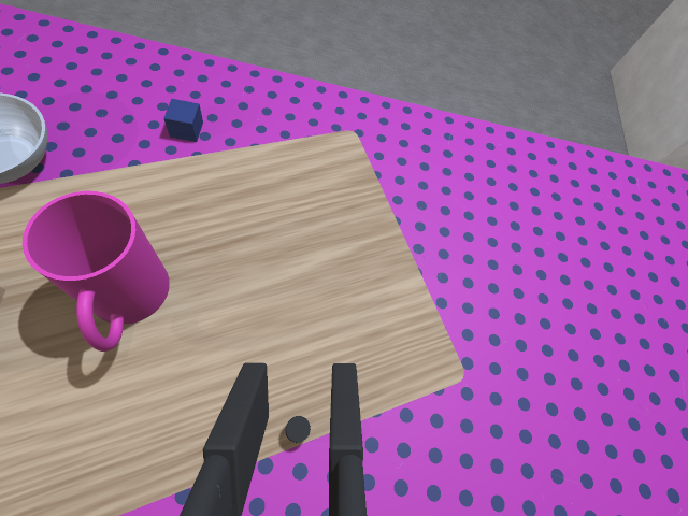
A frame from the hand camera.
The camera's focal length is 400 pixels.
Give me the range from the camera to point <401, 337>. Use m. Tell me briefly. About 0.410 metres.
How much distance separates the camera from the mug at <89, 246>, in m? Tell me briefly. Approximately 0.356 metres.
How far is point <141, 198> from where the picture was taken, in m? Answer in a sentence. Point <141, 198> sits about 0.429 metres away.
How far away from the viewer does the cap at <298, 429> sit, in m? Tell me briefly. 0.338 metres from the camera.
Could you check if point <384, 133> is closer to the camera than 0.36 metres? no
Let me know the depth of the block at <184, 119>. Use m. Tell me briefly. Roughly 0.444 metres.
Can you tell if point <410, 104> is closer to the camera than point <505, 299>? no
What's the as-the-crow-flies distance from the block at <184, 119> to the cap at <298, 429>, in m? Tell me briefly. Around 0.344 metres, point to point.
